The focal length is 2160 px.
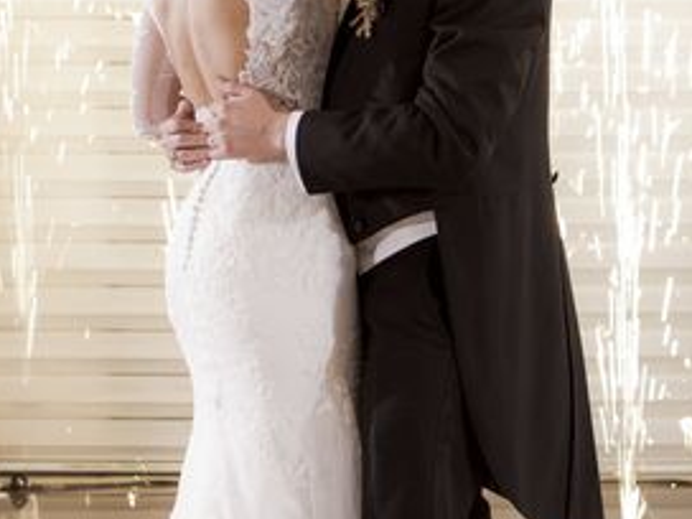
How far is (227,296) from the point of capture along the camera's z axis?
2.59 metres

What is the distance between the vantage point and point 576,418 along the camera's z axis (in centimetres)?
261

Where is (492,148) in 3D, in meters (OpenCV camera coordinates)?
(0.17, -0.13, 2.45)

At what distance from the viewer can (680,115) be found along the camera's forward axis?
534 centimetres

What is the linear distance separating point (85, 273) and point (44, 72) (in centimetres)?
51

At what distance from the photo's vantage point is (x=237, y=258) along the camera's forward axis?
8.50ft

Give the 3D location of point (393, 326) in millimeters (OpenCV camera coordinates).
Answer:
(55, 78, 2514)

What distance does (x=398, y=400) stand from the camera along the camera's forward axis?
8.19 ft

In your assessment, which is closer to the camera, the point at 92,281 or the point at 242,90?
the point at 242,90

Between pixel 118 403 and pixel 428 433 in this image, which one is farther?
pixel 118 403

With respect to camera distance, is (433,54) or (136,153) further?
(136,153)

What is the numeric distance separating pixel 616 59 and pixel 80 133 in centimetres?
134

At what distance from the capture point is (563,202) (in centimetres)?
537

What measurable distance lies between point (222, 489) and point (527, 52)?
65 centimetres

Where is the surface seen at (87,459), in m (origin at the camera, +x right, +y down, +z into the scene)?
(-0.64, 0.50, 5.43)

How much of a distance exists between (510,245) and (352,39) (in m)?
0.30

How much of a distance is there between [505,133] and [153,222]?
2.96 m

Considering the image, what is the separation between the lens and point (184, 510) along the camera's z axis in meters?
2.69

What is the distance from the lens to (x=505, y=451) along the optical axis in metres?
2.51

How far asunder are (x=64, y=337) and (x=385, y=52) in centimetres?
306

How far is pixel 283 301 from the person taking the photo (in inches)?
101
